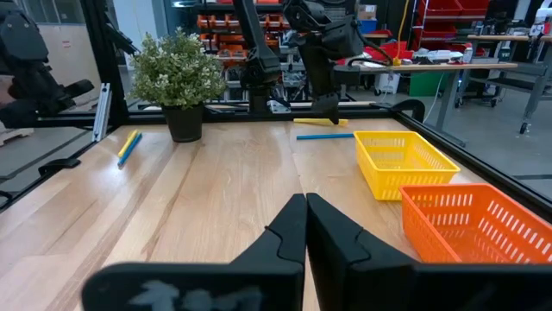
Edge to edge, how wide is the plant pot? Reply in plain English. The real-world width of the plant pot is close to 6.9 centimetres.
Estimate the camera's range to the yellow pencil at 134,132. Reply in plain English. From the lens, the yellow pencil at 134,132 is about 64.1 centimetres away.
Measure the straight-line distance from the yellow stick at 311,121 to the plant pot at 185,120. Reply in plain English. The real-world distance between the yellow stick at 311,121 and the plant pot at 185,120 is approximately 32.5 centimetres.
